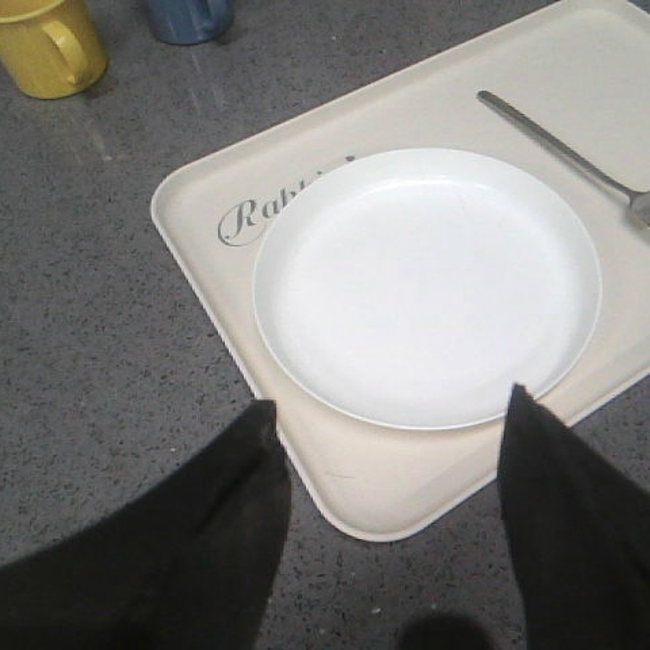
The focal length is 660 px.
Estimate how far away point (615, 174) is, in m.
0.411
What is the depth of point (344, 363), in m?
0.341
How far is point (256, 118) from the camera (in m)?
0.461
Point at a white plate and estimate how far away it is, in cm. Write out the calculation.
Position in the image: (427, 280)
Opposite edges: (253, 289), (600, 289)
Size in pixels = 600 - 253 = 347 px
Actual size: about 18.2 cm
Depth = focal length * actual size / size in pixels = 660 * 18.2 / 347 = 34.6 cm
